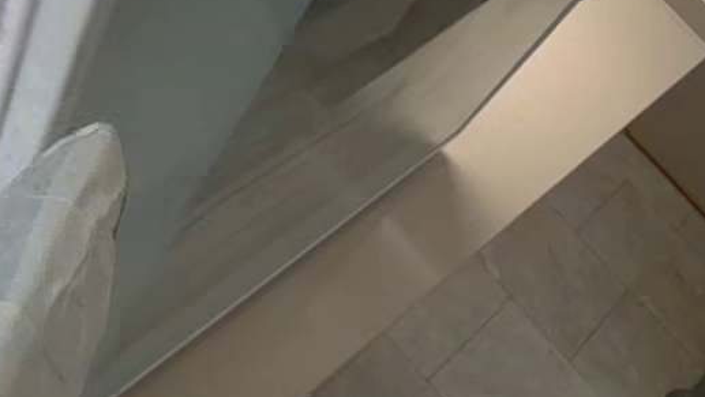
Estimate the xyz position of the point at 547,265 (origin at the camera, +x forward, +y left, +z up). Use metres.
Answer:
(1.691, -0.371, -0.128)

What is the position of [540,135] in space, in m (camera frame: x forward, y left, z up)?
(0.637, -0.135, 0.045)

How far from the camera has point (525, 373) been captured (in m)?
1.54

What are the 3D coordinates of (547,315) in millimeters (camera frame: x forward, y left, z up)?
(1629, -358, -217)

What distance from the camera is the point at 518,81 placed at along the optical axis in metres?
0.66

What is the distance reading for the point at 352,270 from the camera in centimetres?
47.7

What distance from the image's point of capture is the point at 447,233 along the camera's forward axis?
1.745ft

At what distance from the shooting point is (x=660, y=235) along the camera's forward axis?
74.89 inches

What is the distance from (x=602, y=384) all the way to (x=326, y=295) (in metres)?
1.29

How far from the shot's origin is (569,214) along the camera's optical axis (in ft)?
5.83

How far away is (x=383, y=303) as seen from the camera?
0.48 m

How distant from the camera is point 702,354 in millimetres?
1798

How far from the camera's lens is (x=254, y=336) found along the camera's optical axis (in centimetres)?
42.3
